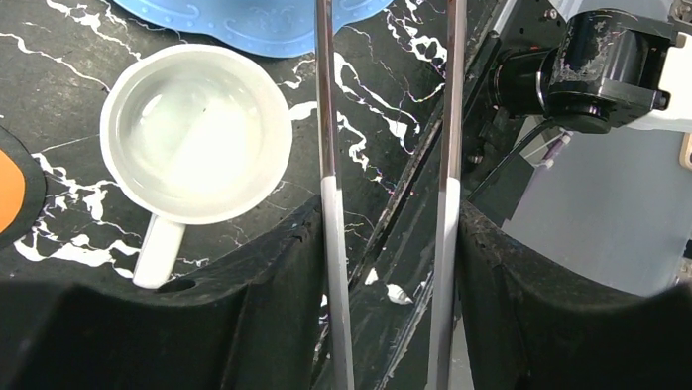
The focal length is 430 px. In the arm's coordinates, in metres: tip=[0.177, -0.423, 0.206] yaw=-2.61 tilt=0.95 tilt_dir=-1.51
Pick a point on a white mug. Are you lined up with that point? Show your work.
White mug: at (195, 119)
Spot straight below the gripper: (253, 165)
Offset right in the picture ≈ -0.038 m
Offset up in the picture ≈ 0.032 m
Picture right, in the arm's axes = (cos(yaw), sin(yaw)) = (cos(-2.61), sin(-2.61)) = (-0.862, -0.507)
Picture up, in the arm's axes = (-sin(yaw), cos(yaw)) = (0.507, -0.862)
Move = offset right × picture right + offset up × picture up = -0.038 × (-0.862, -0.507) + 0.032 × (0.507, -0.862) = (0.049, -0.008) m
Target = tip + move = (0.177, -0.423) + (0.049, -0.008) = (0.226, -0.431) m
Distance to move = √(0.049² + (-0.008)²) = 0.050 m
Lined up (within 0.02 m)? 0.050 ≥ 0.02, so no
